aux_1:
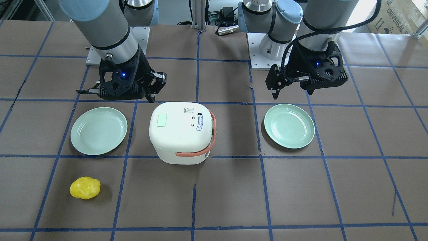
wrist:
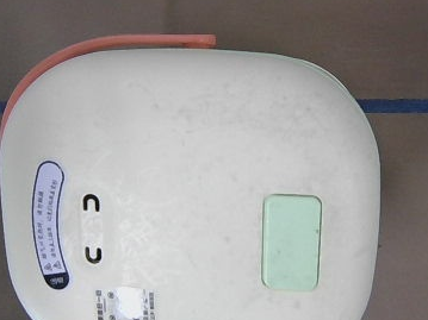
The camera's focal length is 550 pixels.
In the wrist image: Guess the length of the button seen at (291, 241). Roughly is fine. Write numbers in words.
five centimetres
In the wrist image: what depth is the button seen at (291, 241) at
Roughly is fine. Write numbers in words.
twenty-five centimetres
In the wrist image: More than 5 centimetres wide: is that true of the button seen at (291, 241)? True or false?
false
